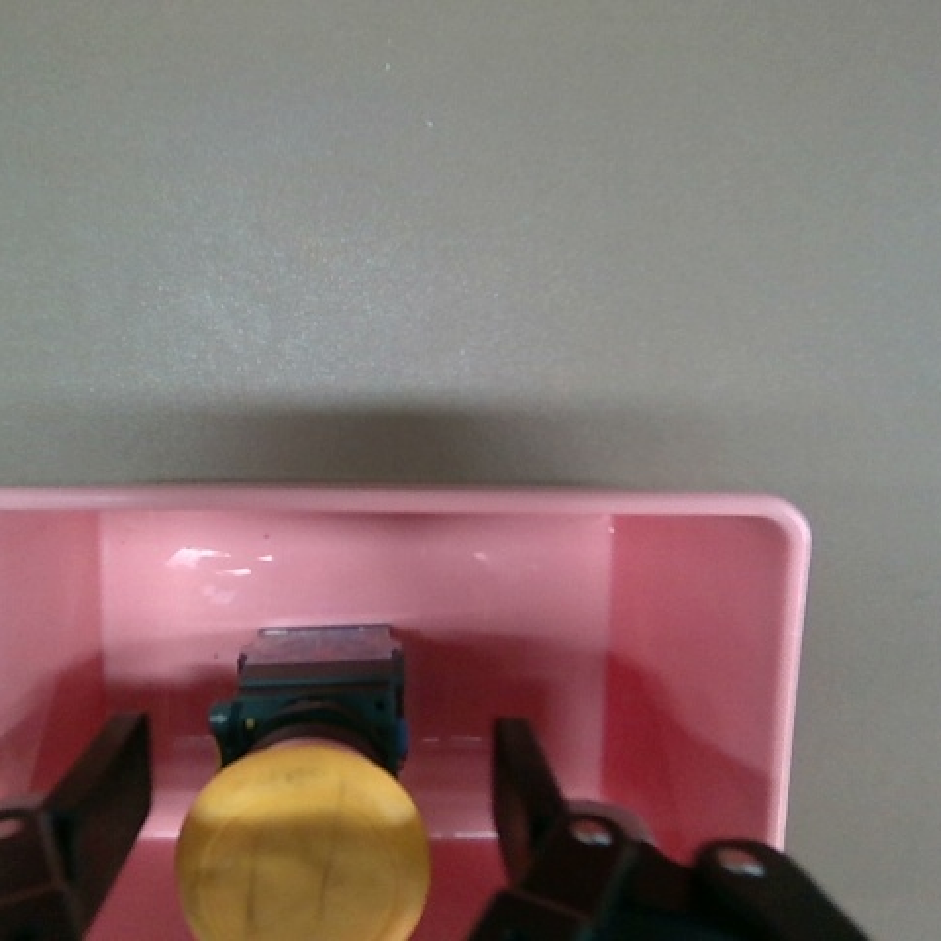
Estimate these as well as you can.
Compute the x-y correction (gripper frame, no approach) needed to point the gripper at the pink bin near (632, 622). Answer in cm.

7.2 cm to the right and 2.2 cm up

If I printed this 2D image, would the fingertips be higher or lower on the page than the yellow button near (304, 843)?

higher

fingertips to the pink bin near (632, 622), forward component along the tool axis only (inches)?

0.8 in

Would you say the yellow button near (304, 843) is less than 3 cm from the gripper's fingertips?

no

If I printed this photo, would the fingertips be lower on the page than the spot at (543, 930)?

no

